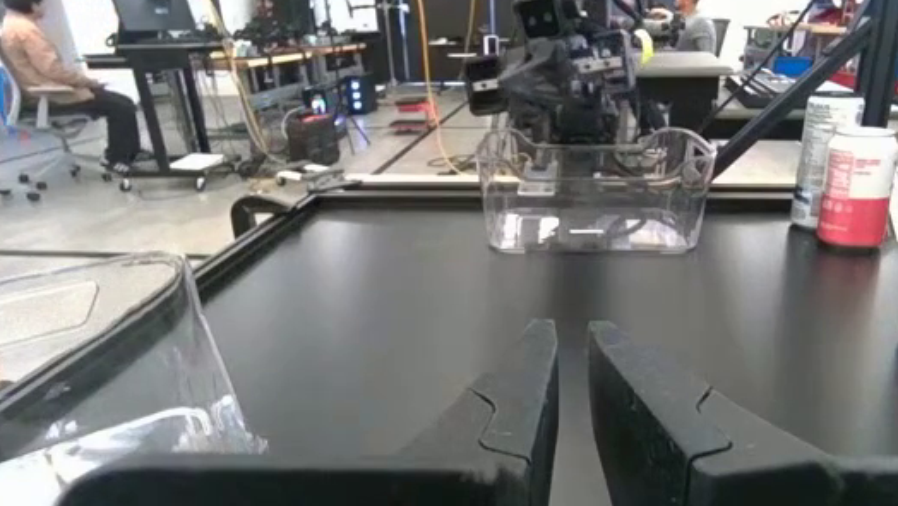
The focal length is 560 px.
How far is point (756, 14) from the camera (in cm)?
365.4
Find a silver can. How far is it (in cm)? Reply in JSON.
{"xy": [835, 112], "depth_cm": 61.2}
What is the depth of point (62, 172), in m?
4.047
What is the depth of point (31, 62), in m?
3.248
